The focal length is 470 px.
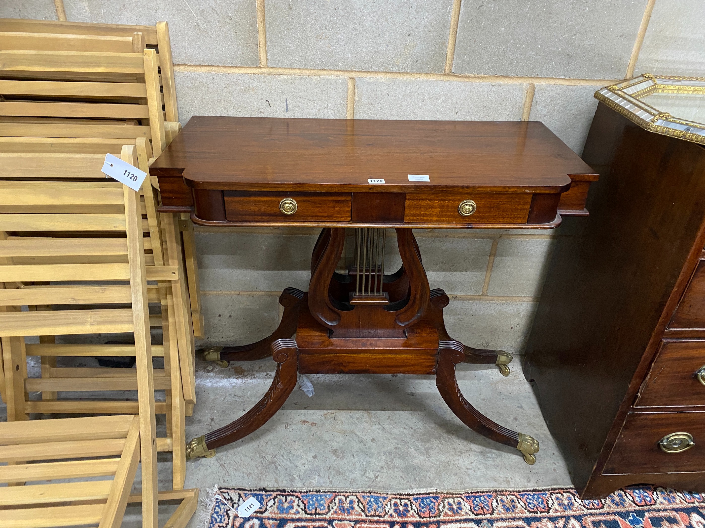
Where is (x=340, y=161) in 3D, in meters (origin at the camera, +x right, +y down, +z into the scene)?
(-0.03, -0.26, 1.17)

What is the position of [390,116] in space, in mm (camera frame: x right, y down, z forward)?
(125, -484, 1536)

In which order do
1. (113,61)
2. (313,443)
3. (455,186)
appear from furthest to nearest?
(313,443) > (113,61) > (455,186)

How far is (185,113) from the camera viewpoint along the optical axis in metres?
1.52

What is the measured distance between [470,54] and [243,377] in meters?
1.44

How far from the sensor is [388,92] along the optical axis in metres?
1.50

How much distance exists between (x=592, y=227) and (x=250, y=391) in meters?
1.35

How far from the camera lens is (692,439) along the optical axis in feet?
4.48

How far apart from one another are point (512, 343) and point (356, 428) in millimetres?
792

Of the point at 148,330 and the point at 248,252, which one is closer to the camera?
the point at 148,330

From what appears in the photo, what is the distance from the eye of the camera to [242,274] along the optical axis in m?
1.80

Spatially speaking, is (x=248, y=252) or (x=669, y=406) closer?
(x=669, y=406)

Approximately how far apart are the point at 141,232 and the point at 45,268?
249mm

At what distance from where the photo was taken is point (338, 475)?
1.53m

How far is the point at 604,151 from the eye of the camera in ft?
4.67

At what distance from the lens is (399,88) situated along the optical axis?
1.49 meters

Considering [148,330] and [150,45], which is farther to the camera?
[150,45]

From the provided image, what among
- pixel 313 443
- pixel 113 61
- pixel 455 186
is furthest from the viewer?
pixel 313 443

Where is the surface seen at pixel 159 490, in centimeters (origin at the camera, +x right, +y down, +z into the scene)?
(-60, 71, 147)

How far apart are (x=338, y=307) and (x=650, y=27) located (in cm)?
127

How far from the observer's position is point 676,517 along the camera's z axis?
1442 mm

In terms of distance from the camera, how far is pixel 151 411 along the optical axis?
1.17m

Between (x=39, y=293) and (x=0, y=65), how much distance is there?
641 mm
